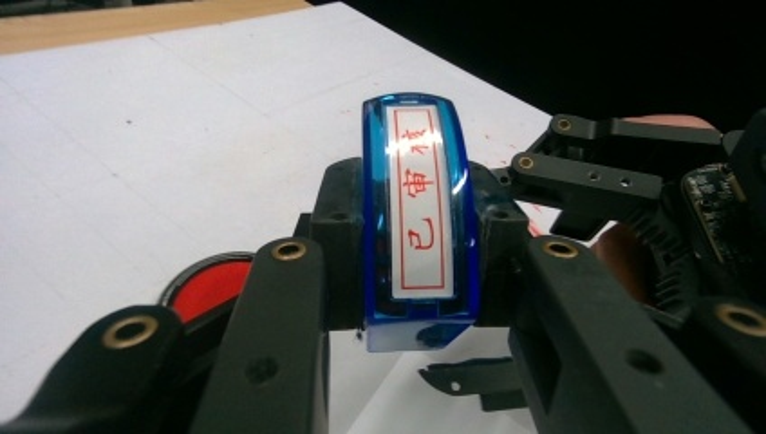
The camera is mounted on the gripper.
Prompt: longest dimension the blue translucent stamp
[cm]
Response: ~6.5 cm

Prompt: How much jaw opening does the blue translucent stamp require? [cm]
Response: ~2.5 cm

